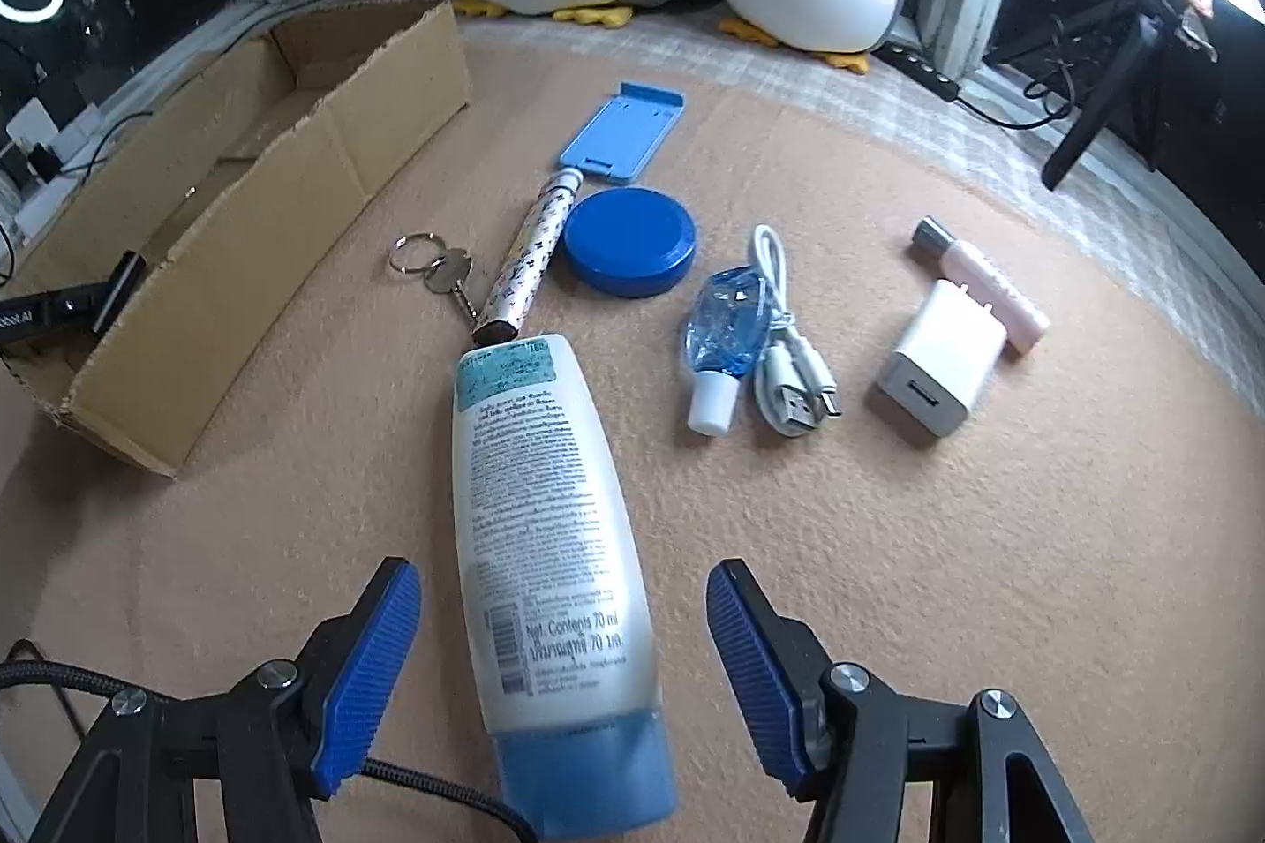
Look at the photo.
(1) To bring the white charger into the middle of the view after focusing on the white lotion tube, should I tell the operator to pan right or left?
Solution: right
(2) If the picture were mirrored vertically, on which side of the small sanitizer bottle at (723, 334) would the white charger show up, left or right?
Solution: right
